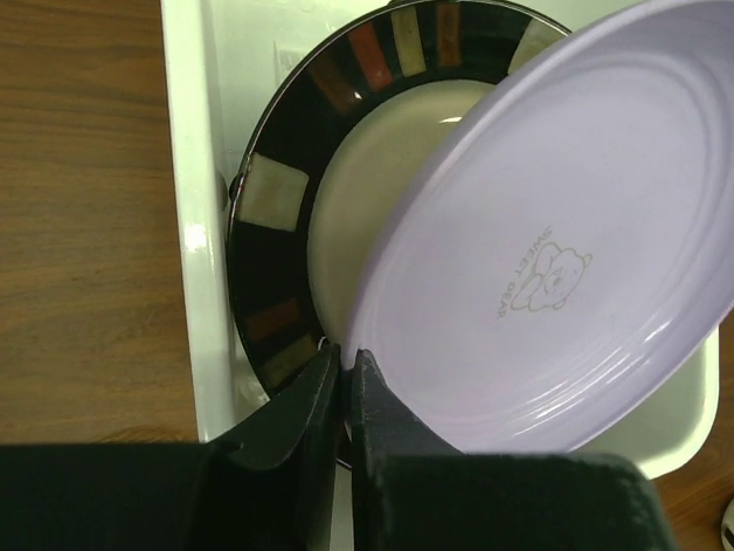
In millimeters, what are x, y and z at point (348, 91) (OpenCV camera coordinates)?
(-7, -76, 189)

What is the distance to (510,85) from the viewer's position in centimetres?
9.9

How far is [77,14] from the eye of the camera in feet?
0.929

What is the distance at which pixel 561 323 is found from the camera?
189 mm

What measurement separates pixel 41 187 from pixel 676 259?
0.346 meters

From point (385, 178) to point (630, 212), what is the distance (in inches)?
3.89

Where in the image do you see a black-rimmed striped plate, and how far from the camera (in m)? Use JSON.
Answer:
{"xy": [272, 194], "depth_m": 0.181}

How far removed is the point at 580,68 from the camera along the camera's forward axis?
12.0cm

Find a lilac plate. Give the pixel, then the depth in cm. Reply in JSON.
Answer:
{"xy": [552, 264], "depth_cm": 16.8}

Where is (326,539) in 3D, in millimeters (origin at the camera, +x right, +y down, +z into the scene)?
(-7, 45, 76)

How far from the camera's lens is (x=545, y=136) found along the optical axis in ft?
0.433

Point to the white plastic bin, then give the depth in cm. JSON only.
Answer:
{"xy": [191, 229], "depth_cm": 15.4}

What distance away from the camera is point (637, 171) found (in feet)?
0.518

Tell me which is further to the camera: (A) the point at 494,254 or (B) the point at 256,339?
(B) the point at 256,339

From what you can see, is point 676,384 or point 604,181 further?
point 676,384

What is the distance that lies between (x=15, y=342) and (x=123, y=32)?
0.673 ft

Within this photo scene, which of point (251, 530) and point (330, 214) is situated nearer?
point (251, 530)

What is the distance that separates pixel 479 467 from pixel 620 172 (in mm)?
154

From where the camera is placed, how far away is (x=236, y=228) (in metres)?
0.174

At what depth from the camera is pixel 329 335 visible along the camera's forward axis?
198 millimetres
